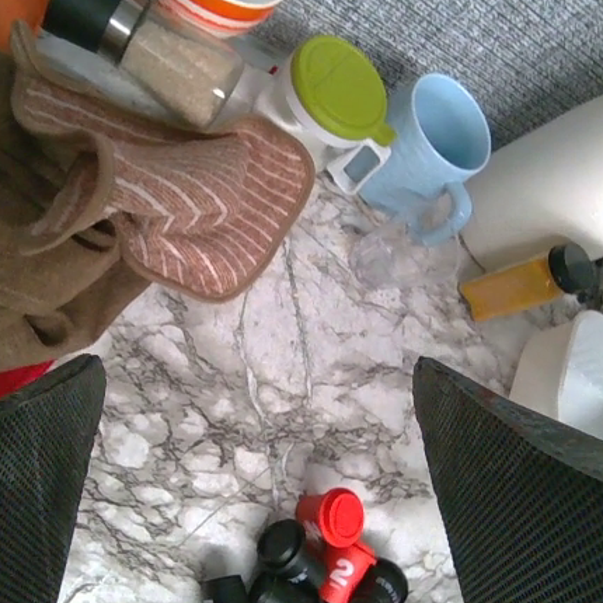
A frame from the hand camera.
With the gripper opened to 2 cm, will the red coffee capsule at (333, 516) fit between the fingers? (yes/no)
no

